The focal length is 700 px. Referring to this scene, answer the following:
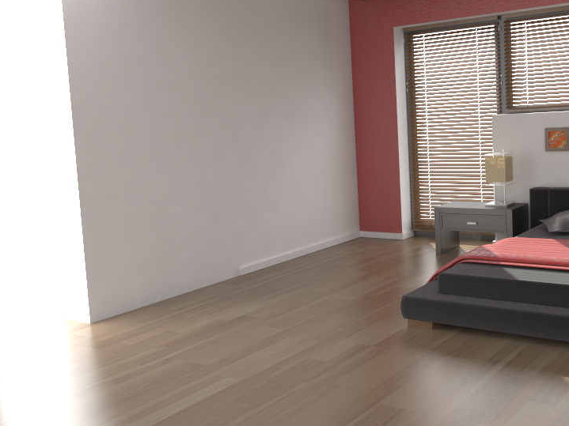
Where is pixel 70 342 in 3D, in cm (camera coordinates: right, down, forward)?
(-130, 79, 432)

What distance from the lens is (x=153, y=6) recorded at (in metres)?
5.01

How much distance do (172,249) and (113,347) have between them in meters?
1.22

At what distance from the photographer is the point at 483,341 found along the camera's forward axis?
12.7 ft

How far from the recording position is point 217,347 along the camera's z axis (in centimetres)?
405

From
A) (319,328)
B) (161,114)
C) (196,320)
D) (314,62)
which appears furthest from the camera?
(314,62)

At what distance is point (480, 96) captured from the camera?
6.57m

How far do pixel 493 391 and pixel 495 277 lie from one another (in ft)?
3.18

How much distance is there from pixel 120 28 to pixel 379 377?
116 inches

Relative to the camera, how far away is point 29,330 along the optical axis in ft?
15.2

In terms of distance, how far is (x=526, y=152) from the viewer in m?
6.05

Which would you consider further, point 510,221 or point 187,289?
point 510,221

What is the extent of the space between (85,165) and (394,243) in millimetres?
3316

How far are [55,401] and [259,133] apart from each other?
3.17 metres

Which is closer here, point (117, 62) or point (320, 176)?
point (117, 62)

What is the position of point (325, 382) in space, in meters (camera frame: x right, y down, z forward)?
(0.20, 0.82, 3.42)

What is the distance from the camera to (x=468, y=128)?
21.7 feet

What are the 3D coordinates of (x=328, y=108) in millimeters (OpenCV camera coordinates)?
(424, -1019, 6802)

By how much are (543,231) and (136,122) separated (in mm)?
3139

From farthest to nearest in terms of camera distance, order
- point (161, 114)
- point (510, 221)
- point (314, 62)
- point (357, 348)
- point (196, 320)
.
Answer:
1. point (314, 62)
2. point (510, 221)
3. point (161, 114)
4. point (196, 320)
5. point (357, 348)

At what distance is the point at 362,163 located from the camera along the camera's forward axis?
23.6ft

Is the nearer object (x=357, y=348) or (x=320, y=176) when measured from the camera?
(x=357, y=348)

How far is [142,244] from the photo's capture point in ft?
16.5
